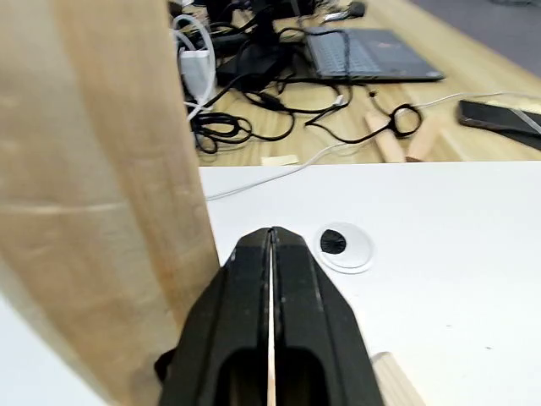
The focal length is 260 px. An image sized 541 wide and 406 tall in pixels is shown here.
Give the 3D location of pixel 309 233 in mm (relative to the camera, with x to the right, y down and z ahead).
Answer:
(40, 16, 259)

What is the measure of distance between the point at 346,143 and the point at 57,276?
0.36 meters

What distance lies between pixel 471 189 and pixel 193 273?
329 mm

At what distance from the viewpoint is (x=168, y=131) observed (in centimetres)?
6.1

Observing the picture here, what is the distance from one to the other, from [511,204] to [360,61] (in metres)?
0.40

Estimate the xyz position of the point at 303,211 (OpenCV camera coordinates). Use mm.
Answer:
(37, -7, 277)

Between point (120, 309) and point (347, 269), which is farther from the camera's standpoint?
point (347, 269)

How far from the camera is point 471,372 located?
179mm

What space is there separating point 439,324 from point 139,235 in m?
0.23

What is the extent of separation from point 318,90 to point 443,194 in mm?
303

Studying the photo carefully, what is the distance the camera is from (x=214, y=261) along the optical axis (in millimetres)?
84

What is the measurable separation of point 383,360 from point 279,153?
10.57 inches

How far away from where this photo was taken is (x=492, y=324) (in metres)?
0.20

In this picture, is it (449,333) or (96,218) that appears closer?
(96,218)

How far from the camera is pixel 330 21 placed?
80.0cm

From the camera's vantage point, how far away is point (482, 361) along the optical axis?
18.3cm

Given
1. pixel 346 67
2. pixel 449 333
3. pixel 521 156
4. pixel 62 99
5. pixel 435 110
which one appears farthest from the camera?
pixel 346 67

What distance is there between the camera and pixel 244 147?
36.9 centimetres

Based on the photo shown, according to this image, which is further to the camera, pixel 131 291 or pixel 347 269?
pixel 347 269

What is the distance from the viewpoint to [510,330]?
0.20 meters

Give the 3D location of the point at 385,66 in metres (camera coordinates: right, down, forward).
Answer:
(0.227, -0.301, 0.508)

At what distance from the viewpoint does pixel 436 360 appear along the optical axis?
0.606ft

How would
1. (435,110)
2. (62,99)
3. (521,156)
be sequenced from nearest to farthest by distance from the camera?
1. (62,99)
2. (521,156)
3. (435,110)
